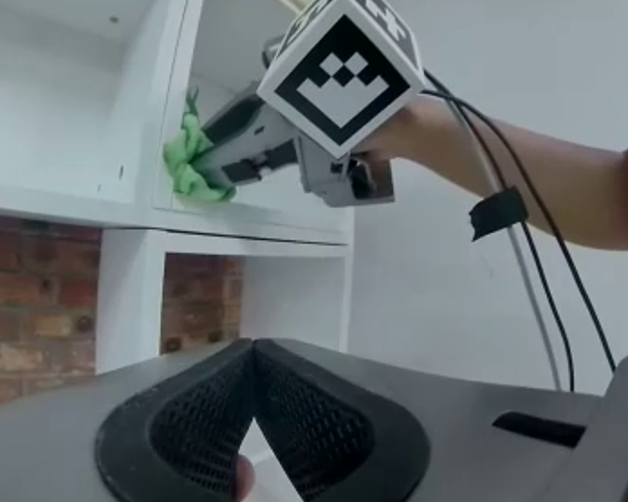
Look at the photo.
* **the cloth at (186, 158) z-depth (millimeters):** 190
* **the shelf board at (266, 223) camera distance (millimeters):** 272
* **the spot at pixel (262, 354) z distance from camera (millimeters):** 103
